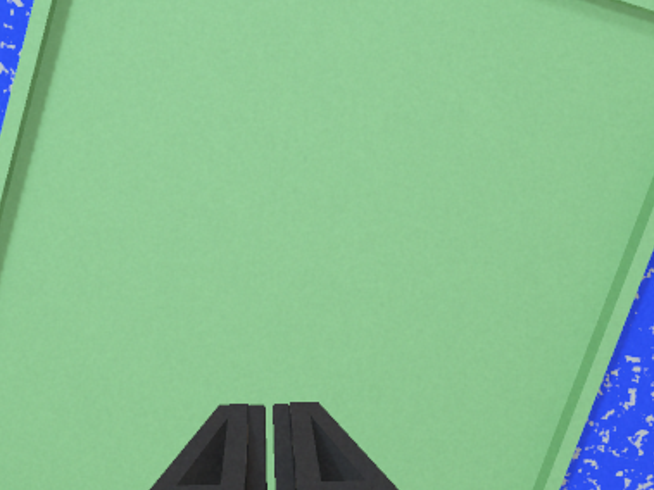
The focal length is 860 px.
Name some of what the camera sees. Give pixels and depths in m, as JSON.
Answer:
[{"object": "tray", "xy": [302, 204], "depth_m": 0.352}]

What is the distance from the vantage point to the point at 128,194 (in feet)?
1.129

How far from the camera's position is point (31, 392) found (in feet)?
1.184

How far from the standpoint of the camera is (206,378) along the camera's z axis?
366 mm

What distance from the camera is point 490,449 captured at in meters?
0.386

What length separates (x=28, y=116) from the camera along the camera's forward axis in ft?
1.092
